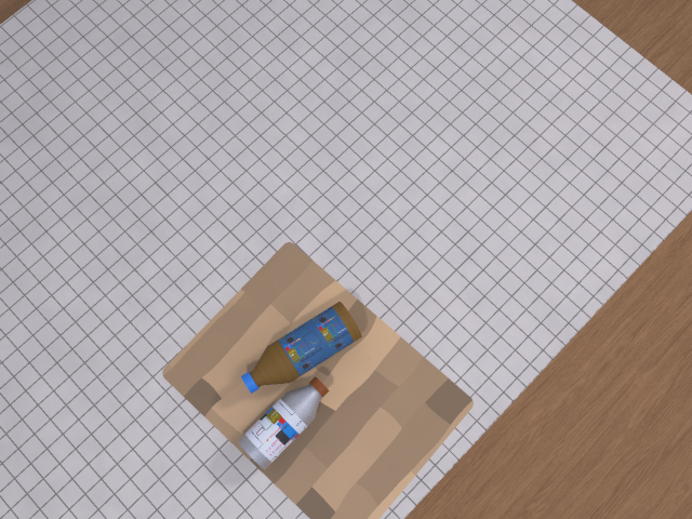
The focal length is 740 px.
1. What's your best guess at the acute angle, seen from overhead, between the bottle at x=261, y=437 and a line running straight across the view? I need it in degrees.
45 deg.
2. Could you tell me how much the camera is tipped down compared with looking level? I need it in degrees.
73 deg.
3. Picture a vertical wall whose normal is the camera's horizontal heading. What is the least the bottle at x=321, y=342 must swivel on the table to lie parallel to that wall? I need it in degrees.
33 deg.
